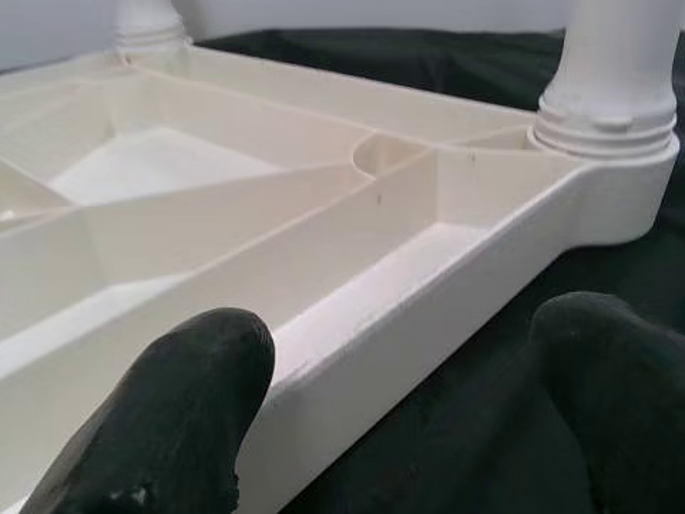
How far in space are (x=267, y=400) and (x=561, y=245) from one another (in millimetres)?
146

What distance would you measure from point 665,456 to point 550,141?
0.593 ft

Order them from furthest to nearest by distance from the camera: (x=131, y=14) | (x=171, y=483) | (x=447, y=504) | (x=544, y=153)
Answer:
(x=131, y=14), (x=544, y=153), (x=447, y=504), (x=171, y=483)

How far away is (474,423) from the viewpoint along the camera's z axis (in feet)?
0.520

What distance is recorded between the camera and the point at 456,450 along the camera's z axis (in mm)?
152

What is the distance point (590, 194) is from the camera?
0.221m

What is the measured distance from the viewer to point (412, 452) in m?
0.152

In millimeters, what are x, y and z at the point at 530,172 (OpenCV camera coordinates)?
(72, -32, 221)

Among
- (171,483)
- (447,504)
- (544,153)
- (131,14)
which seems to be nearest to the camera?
(171,483)

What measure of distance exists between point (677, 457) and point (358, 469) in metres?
0.097

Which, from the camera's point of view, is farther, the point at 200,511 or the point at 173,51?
the point at 173,51

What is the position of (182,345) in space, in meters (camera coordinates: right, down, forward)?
(-0.022, 0.012, 0.079)

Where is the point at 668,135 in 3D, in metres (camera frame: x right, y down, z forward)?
(0.130, -0.048, 0.227)

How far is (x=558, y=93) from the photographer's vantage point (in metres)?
0.227

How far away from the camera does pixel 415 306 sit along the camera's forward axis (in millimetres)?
146

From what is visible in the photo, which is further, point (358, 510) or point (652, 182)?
point (652, 182)

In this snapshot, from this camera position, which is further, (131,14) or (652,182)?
(131,14)

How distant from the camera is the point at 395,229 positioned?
220mm

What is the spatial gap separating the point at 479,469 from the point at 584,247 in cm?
12.5

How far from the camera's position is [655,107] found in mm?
218

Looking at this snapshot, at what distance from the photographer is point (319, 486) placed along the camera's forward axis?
0.146 metres

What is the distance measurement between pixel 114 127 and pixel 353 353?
1.079 ft

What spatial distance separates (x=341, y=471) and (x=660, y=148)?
0.576ft
